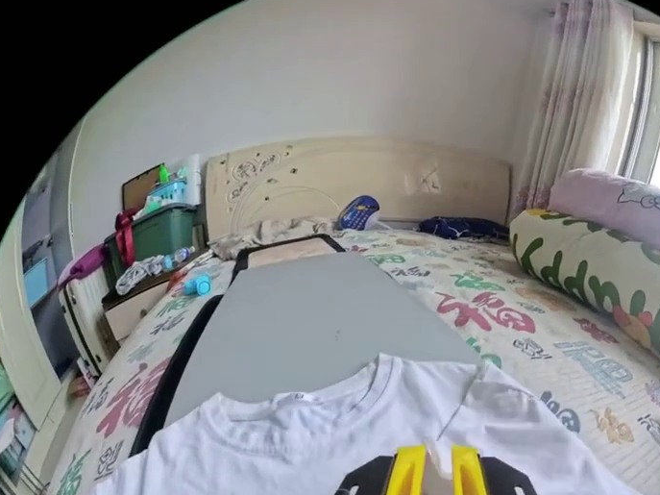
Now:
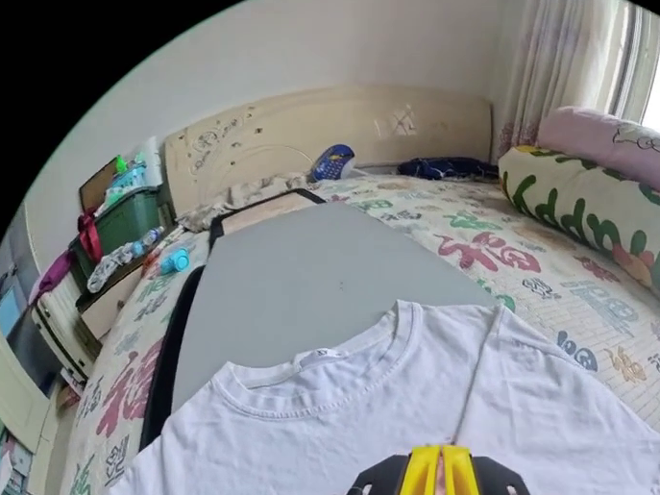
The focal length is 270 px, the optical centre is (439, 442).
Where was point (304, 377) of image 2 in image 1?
[278, 417]
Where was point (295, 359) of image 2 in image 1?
[274, 399]
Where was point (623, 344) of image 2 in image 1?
[611, 405]
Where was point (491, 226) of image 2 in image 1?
[494, 286]
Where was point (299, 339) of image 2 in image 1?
[286, 380]
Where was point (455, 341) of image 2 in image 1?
[427, 397]
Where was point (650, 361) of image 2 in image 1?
[641, 422]
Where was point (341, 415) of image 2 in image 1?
[305, 457]
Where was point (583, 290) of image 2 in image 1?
[576, 351]
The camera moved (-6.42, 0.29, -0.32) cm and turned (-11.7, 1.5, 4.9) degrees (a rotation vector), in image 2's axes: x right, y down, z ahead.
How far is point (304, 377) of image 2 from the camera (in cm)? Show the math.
Same point in image 1: (278, 417)
Lens distortion: too large to triangulate
Depth: about 36.0 cm
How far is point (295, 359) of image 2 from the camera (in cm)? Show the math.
Same point in image 1: (274, 399)
Lens distortion: too large to triangulate
Depth: about 37.3 cm
